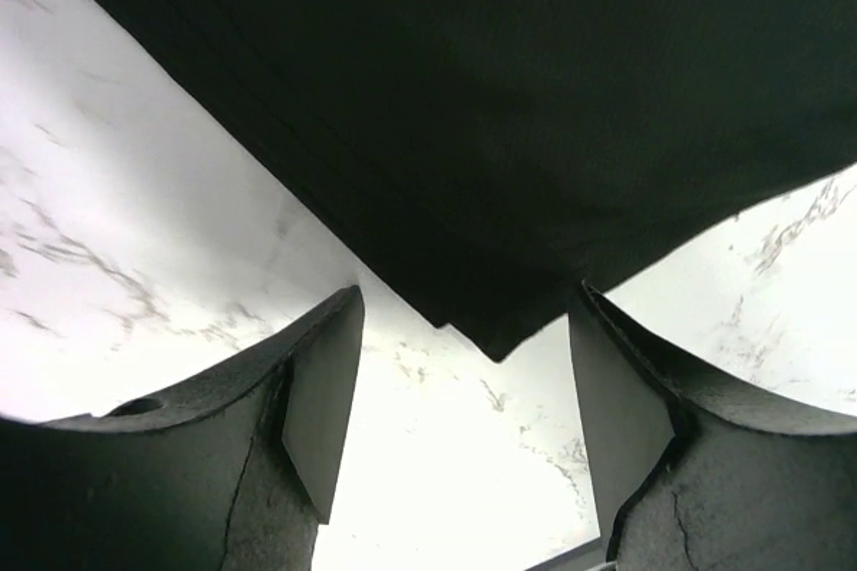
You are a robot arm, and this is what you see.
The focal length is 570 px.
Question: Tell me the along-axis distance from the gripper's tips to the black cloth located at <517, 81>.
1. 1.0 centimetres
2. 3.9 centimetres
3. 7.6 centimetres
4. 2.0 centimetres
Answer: 4

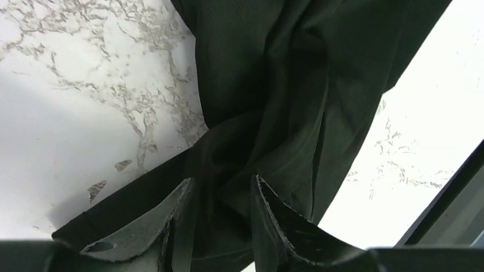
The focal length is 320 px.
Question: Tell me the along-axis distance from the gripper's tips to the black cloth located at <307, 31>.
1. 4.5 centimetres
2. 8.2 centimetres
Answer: 2

